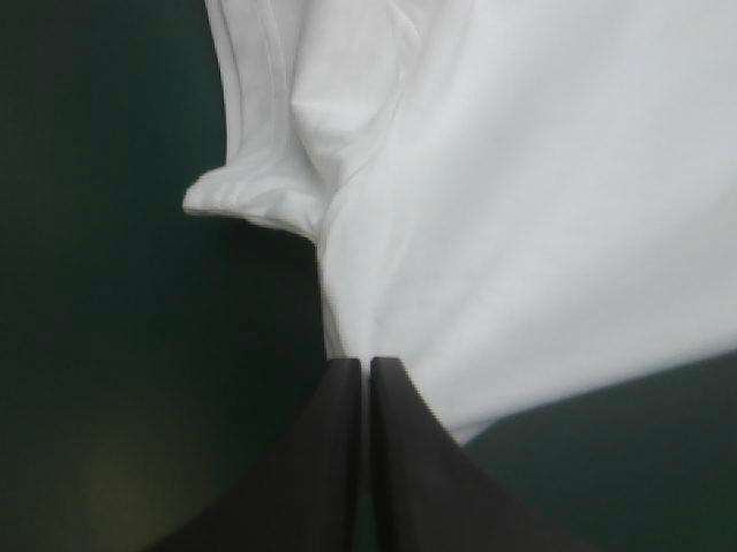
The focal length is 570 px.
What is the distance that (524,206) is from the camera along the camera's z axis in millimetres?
212

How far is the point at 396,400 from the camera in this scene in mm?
97

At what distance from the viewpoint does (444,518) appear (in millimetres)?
66

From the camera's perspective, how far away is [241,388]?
23.4 centimetres

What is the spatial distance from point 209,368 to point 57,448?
65 millimetres

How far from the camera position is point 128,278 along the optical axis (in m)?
0.24

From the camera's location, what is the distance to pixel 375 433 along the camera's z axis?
99mm

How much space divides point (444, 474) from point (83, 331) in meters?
0.20

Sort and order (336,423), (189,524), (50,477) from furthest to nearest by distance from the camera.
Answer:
(50,477) > (336,423) > (189,524)

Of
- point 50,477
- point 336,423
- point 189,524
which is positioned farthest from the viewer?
point 50,477

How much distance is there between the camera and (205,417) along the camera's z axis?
232mm

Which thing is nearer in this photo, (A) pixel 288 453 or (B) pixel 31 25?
(A) pixel 288 453

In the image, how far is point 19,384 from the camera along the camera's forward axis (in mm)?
230

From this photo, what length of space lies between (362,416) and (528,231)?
0.12 m

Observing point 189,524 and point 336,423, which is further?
point 336,423

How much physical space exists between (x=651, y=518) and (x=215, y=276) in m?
0.20

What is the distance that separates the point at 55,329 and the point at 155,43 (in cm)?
13.1

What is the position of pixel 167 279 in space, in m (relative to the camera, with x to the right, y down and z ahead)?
(-0.084, 0.001, 0.238)

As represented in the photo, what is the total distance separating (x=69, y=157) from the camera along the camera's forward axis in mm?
245

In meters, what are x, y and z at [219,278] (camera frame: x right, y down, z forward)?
(-0.062, 0.001, 0.240)

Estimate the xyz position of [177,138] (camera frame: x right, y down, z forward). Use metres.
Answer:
(-0.084, -0.060, 0.248)

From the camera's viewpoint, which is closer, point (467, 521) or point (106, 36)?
point (467, 521)
